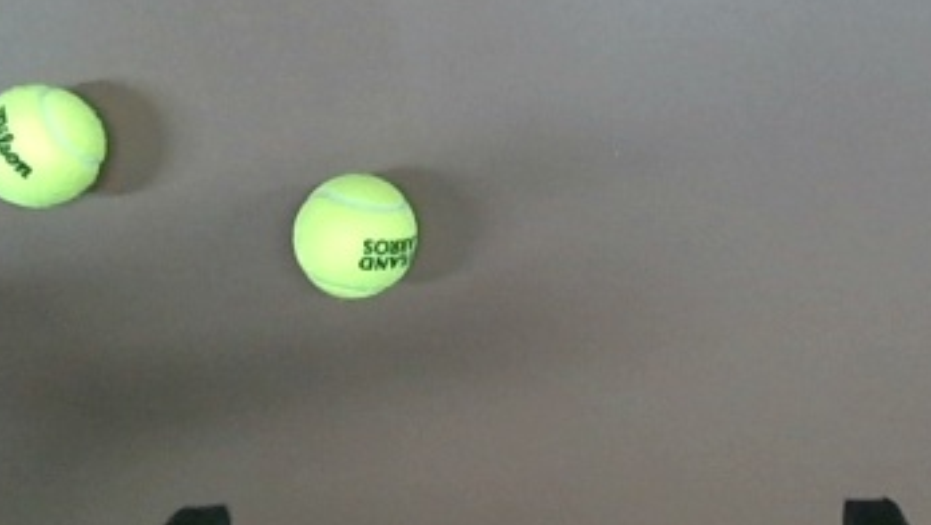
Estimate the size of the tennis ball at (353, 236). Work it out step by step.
Physical size ~ 6.8 cm
Edges: (311, 279), (400, 190)
Apparent size = sqrt((400 - 311)**2 + (279 - 190)**2) = 126 px
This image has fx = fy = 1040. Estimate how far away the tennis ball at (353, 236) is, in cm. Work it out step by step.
Depth = focal length * physical size / apparent size = 1040 * 6.8 / 126 = 56.1 cm
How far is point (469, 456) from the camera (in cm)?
63.3
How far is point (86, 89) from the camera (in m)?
0.605
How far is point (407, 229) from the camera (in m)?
0.574
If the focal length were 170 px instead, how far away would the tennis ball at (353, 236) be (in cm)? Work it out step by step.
Depth = focal length * physical size / apparent size = 170 * 6.8 / 126 = 9.2 cm
